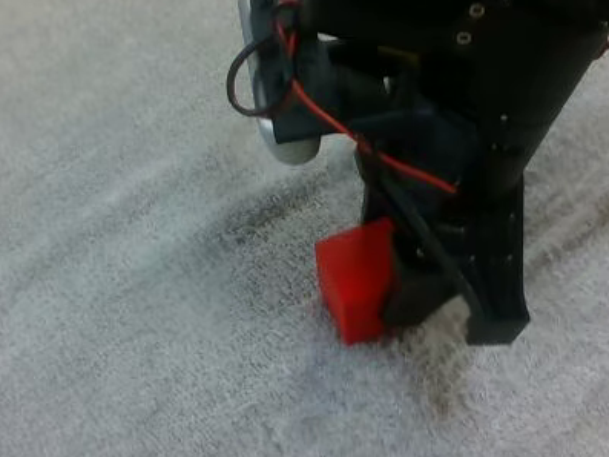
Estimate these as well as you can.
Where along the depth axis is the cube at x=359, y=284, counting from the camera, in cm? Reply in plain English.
The distance between the lens and the cube at x=359, y=284 is 41.9 cm.
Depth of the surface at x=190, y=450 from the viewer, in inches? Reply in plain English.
From where the picture was taken, the surface at x=190, y=450 is about 16.3 in away.
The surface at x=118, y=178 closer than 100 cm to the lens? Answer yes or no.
Yes.
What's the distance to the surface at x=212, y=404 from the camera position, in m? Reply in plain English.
Along the camera's viewing axis, the surface at x=212, y=404 is 0.428 m out.
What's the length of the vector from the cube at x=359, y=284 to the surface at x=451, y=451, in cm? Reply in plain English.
The surface at x=451, y=451 lies at a distance from the cube at x=359, y=284 of about 8.3 cm.
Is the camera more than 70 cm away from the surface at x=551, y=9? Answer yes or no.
No.
